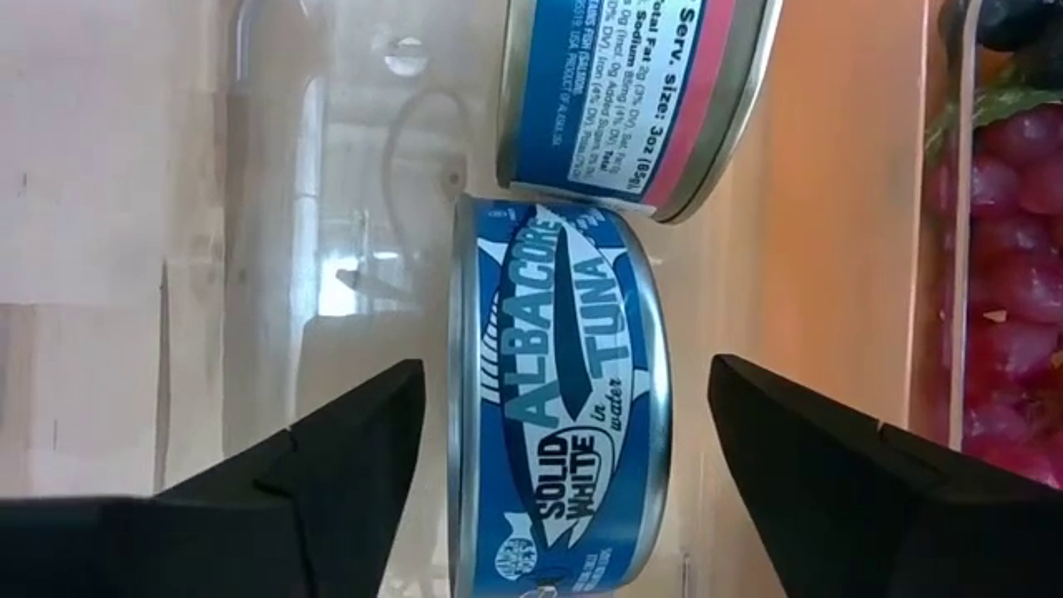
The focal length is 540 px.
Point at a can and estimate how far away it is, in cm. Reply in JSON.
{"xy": [558, 457], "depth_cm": 8.2}
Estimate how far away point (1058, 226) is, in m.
0.147
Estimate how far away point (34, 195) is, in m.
0.152
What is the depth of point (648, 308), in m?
0.091
